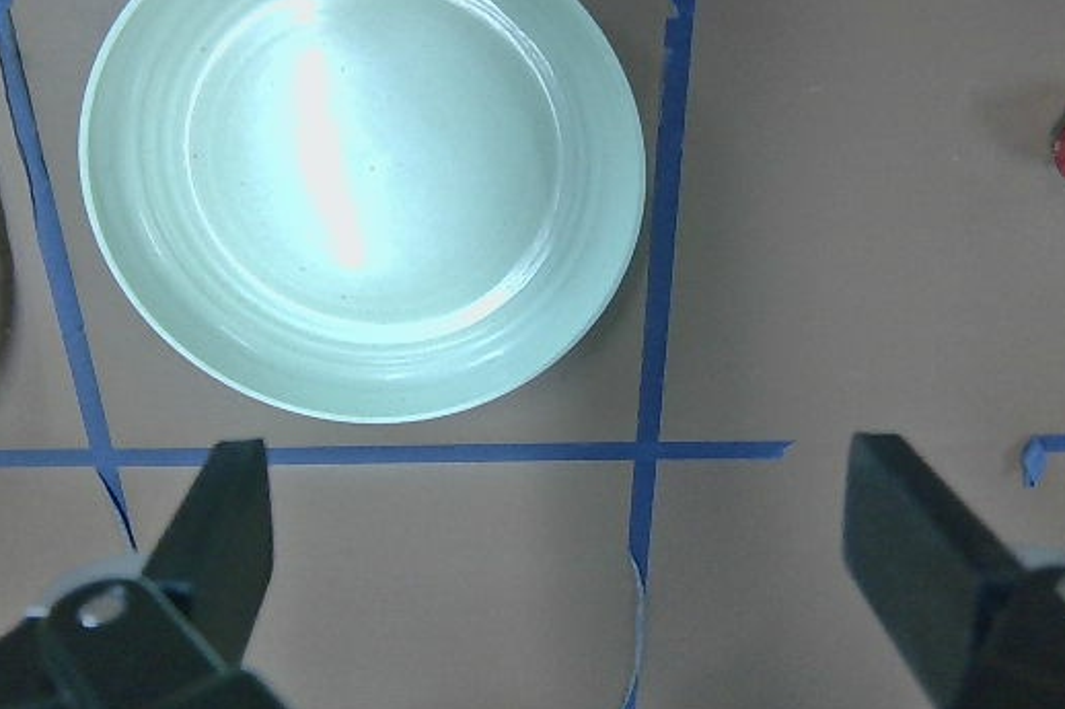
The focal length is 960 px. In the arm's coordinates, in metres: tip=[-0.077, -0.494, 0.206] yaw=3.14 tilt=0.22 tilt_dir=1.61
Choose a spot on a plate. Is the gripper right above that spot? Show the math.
Plate: at (362, 144)
Going straight down, the gripper lands at: (523, 99)
Gap right in the picture ≈ -0.058 m
Gap up in the picture ≈ -0.015 m
Picture right, in the arm's axes = (cos(yaw), sin(yaw)) = (cos(3.14), sin(3.14)) = (-1.000, 0.002)
Picture up, in the arm's axes = (-sin(yaw), cos(yaw)) = (-0.002, -1.000)
Move = gap right * picture right + gap up * picture up = -0.058 * (-1.000, 0.002) + (-0.015) * (-0.002, -1.000) = (0.058, 0.015) m
New position = tip + move = (-0.077, -0.494) + (0.058, 0.015) = (-0.019, -0.479) m
Length of the move = sqrt(0.058^2 + 0.015^2) = 0.060 m
Lined up (within 0.02 m)? 0.060 >= 0.02, so no
